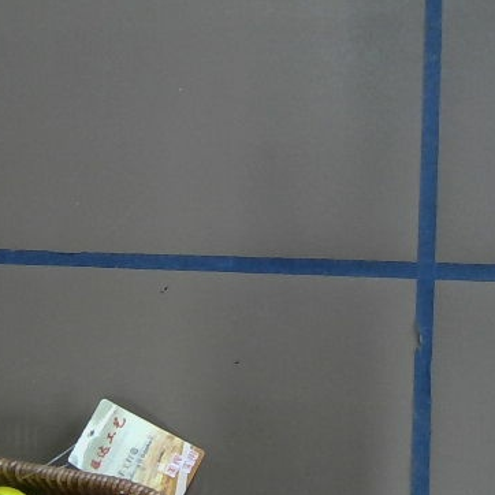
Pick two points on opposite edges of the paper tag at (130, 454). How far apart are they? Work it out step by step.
True span ≈ 7.4 cm
Edges: (83, 429), (189, 486)
Span in pixels = √((189 − 83)² + (486 − 429)²) = 120 px
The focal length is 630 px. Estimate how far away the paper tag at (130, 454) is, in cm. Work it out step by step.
Depth = focal length × true span / span in pixels = 630 × 7.4 / 120 = 38.9 cm
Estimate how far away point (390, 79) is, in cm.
38.9
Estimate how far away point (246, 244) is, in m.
0.393
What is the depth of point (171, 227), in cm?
40.4
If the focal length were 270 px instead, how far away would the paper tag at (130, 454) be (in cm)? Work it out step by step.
Depth = focal length × true span / span in pixels = 270 × 7.4 / 120 = 16.6 cm
